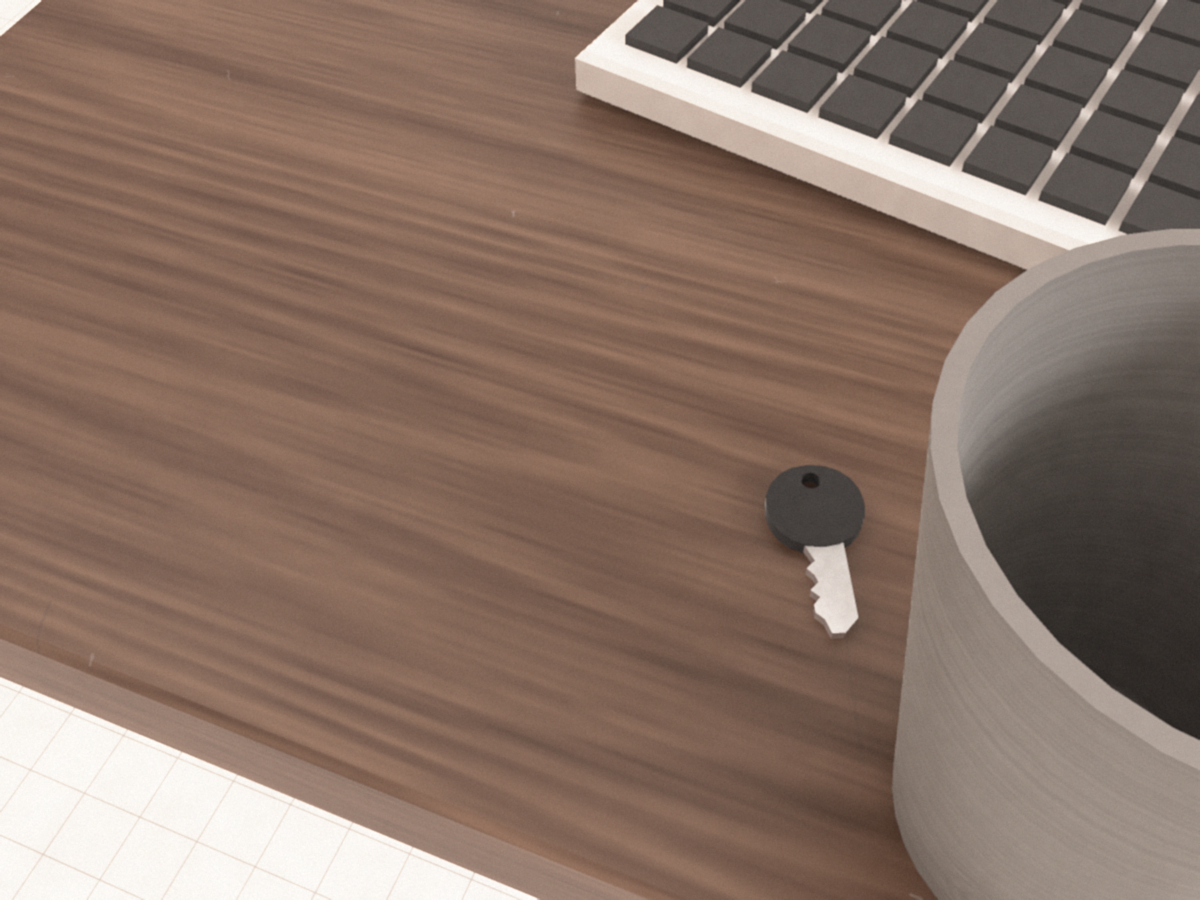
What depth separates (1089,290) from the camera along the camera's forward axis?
0.529ft

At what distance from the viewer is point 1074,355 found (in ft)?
0.556

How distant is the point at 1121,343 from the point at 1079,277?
17 mm

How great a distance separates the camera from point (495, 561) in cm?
24.6

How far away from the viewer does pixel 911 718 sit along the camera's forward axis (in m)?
0.179

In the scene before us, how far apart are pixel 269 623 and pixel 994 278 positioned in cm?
18.1

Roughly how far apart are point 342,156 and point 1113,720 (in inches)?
10.05

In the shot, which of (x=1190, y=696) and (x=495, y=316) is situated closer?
(x=1190, y=696)

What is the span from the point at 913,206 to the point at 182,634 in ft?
0.626

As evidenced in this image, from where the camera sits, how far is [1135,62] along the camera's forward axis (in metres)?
0.312

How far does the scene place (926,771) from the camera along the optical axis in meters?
0.178

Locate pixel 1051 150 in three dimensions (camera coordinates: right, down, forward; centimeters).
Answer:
(10.7, -7.1, 29.2)

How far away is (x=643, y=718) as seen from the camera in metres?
0.225

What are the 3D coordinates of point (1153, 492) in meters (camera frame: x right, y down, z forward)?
(0.086, 0.007, 0.191)

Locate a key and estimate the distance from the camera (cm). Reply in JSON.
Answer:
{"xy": [820, 535], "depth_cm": 24.5}

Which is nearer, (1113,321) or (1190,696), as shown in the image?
(1113,321)

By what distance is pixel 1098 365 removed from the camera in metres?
0.173

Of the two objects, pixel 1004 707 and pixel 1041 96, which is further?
pixel 1041 96
